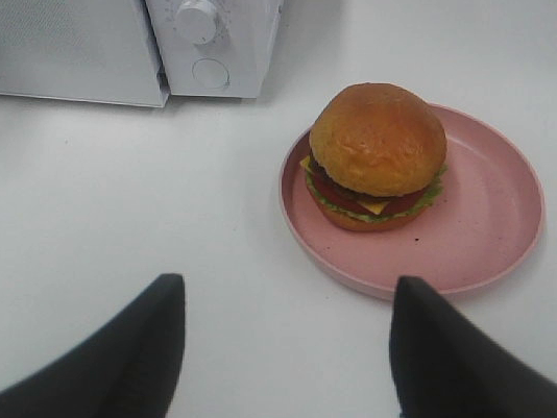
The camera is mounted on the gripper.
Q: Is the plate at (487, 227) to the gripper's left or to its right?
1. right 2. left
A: 1.
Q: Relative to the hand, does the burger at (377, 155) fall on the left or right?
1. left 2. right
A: 2.
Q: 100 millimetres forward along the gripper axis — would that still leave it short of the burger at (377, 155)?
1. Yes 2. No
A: 1.
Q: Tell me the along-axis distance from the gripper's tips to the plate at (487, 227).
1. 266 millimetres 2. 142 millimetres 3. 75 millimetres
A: 1.
